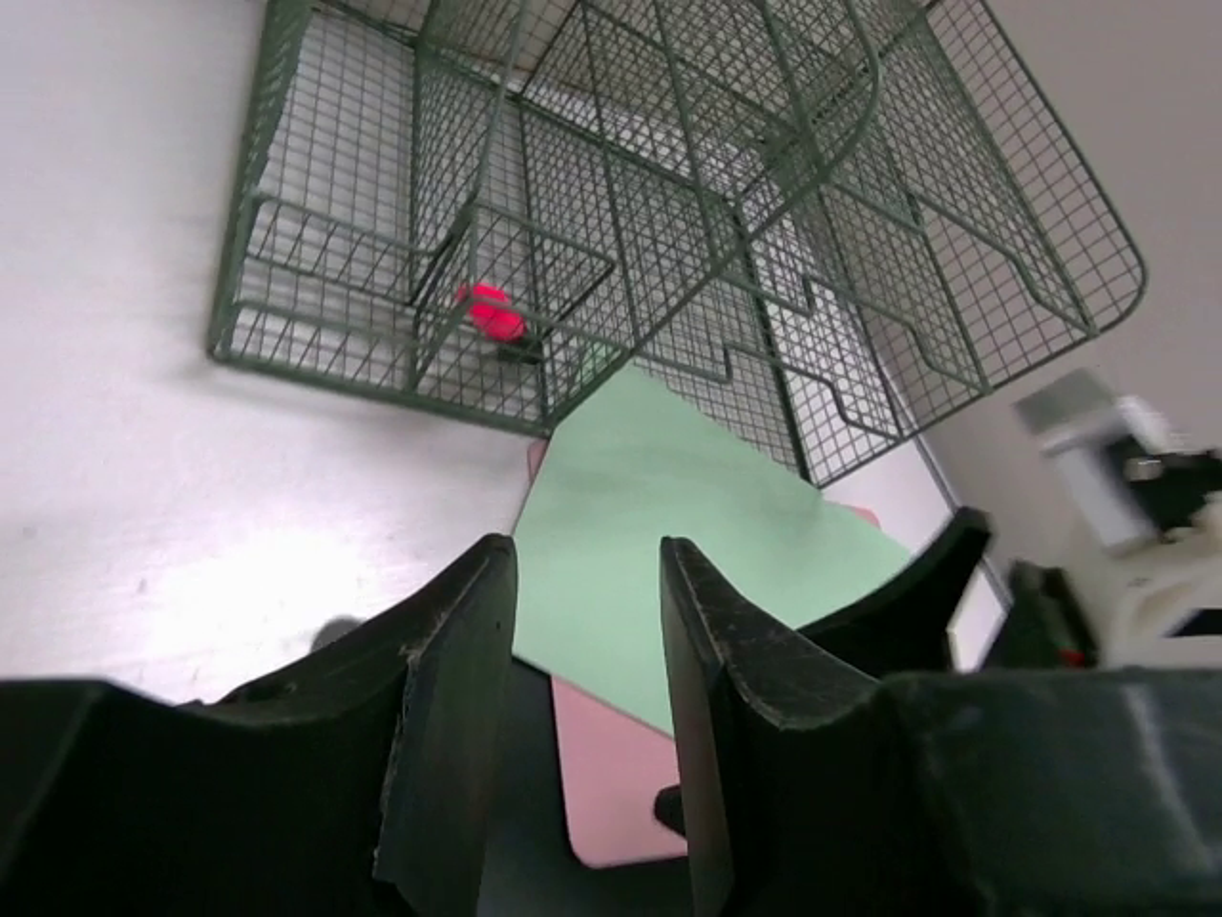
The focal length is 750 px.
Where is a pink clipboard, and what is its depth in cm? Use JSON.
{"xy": [617, 759], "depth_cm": 35.4}
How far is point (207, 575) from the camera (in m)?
0.29
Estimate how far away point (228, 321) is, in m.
0.32
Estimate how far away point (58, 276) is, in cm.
31.1
